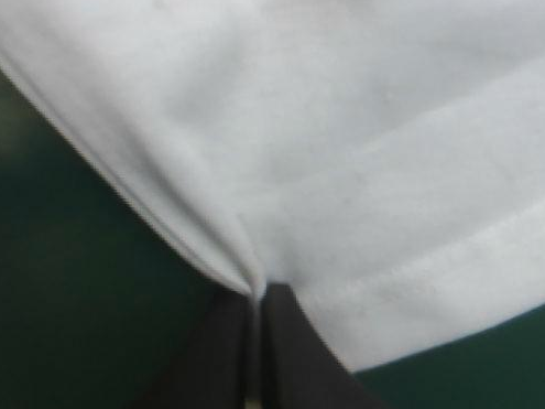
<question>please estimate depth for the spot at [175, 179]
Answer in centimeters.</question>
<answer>~9.6 cm</answer>
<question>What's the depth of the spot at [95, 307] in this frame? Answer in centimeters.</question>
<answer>~10.7 cm</answer>
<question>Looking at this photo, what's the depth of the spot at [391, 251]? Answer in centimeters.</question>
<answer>~10.9 cm</answer>
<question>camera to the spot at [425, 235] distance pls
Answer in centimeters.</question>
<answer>~10.8 cm</answer>
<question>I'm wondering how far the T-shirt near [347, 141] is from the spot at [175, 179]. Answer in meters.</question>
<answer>~0.032 m</answer>
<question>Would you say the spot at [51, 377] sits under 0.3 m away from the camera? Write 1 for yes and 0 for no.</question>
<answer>1</answer>
